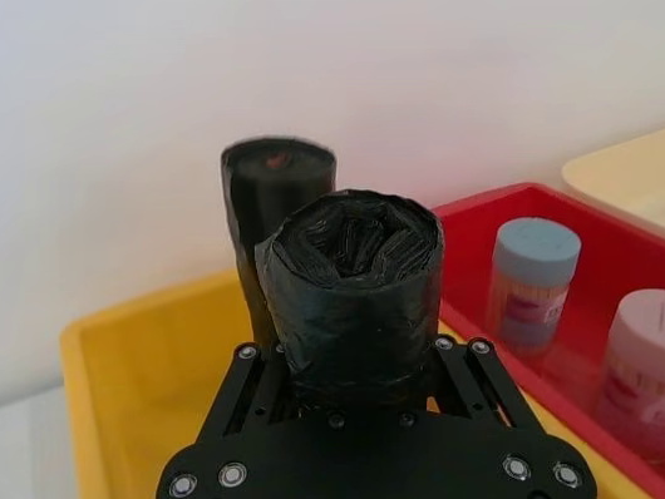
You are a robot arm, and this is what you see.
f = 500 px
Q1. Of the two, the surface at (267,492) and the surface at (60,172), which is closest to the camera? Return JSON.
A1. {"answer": "surface at (267,492)"}

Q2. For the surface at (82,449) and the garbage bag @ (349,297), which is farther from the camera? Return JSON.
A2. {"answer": "surface at (82,449)"}

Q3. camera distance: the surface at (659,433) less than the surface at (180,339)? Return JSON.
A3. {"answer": true}

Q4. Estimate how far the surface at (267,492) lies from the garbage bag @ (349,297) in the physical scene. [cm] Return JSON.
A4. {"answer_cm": 4}

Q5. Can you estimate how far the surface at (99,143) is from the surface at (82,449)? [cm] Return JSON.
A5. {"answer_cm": 15}

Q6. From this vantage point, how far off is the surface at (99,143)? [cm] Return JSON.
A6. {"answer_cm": 26}

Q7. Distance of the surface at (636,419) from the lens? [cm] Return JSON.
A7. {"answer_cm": 24}

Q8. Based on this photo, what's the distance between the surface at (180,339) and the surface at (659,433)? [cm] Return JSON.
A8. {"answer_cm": 26}

